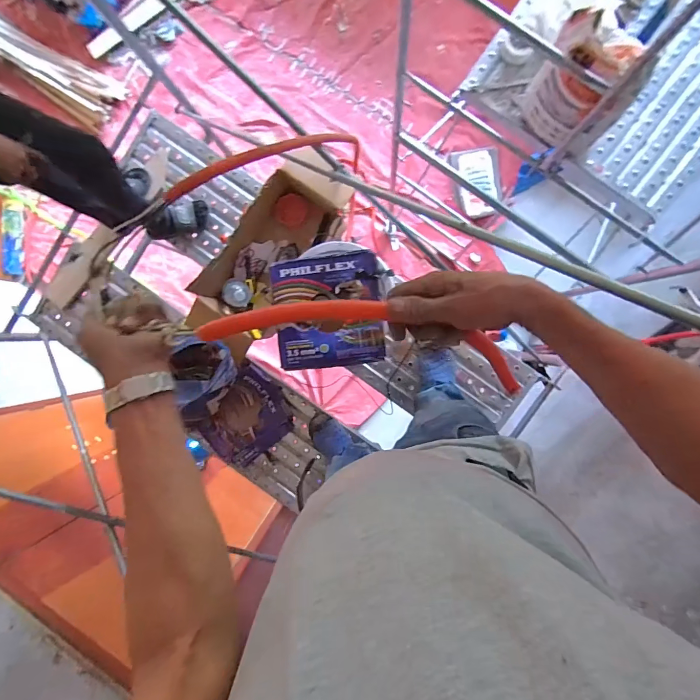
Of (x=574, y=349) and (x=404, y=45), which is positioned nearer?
(x=574, y=349)

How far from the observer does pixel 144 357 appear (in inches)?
16.21

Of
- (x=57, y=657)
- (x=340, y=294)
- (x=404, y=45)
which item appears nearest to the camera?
(x=340, y=294)

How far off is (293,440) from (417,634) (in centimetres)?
129.7

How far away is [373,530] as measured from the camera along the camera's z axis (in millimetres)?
310

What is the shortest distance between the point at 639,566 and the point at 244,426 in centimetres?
151.6

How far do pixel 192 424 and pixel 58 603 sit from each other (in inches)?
39.16

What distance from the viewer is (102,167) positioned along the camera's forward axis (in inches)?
44.02

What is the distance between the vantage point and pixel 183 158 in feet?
5.099

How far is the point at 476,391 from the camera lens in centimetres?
146.3

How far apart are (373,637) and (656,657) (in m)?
0.138

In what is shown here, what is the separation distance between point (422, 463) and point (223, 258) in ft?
3.913

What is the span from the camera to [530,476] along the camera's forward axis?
0.502 metres

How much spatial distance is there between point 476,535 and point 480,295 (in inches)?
8.34

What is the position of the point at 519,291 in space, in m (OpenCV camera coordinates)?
(0.162, -0.056, 0.375)

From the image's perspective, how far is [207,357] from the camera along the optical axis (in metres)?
1.213

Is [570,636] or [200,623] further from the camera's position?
[200,623]

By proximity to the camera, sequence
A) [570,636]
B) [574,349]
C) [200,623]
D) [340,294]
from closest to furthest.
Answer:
[570,636], [200,623], [574,349], [340,294]

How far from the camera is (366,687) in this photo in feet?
0.673

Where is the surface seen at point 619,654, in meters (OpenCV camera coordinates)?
(0.125, 0.141, 0.182)

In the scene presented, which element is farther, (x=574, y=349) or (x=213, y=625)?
(x=574, y=349)

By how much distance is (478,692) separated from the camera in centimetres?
18.3

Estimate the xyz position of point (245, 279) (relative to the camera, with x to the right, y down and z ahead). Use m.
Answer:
(-0.377, -0.254, 1.420)
